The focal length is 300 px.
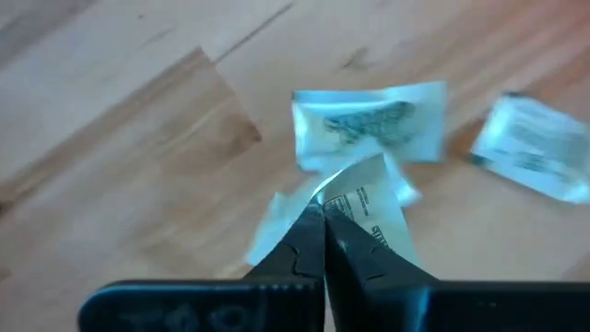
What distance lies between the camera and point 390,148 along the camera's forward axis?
0.422 ft

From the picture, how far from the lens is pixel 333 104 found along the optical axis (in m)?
0.12

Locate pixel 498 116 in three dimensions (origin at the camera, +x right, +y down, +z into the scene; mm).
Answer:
(89, -23, 131)

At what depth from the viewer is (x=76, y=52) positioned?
0.11 m

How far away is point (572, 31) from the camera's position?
5.01 inches

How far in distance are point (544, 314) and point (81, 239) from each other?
0.508 ft

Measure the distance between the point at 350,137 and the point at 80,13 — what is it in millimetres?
113

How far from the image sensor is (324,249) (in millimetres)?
79

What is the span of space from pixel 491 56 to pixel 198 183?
137 millimetres

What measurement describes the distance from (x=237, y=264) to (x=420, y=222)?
0.09m

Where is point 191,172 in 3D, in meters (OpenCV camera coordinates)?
(-0.045, 0.002, 0.126)

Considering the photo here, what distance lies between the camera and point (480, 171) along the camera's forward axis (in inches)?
5.42

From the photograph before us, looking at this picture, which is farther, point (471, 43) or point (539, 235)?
point (539, 235)

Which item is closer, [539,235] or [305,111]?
[305,111]

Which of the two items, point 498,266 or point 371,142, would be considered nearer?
point 371,142

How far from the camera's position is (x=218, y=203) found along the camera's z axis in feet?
0.43

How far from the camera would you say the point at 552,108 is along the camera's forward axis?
0.13 metres

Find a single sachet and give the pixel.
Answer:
(373, 197)
